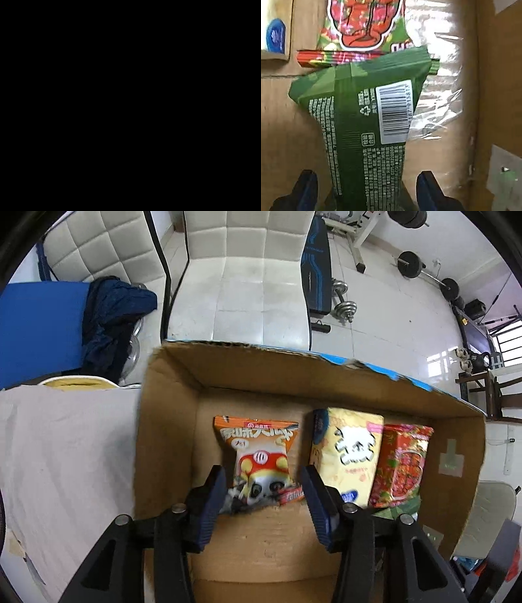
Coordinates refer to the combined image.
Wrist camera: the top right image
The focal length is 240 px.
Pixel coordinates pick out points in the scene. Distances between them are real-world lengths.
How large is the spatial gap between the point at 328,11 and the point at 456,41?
3.46 inches

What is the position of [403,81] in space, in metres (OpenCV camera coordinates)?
(0.006, -0.012, 0.121)

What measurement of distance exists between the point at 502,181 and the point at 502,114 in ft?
0.13

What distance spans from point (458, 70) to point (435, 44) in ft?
0.08

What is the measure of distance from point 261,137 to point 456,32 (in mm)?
165

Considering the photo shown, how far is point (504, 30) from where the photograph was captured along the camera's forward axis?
12.5 centimetres

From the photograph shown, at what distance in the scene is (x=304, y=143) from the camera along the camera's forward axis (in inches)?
6.64

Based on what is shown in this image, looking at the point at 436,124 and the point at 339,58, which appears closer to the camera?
the point at 339,58

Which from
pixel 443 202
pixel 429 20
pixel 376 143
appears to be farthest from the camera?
pixel 429 20

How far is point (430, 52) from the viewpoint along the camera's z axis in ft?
0.53

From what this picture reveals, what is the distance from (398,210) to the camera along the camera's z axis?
12.8cm

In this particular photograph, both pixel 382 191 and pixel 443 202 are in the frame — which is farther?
pixel 382 191

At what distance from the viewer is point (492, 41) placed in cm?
14.1

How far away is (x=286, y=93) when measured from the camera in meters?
0.17

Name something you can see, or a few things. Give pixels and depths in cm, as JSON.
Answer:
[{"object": "green pack", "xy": [364, 137], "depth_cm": 11.5}]

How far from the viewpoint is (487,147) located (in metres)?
0.15

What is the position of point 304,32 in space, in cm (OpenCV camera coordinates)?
(-6.2, -5.3, 16.2)

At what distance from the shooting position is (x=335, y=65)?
0.14 meters
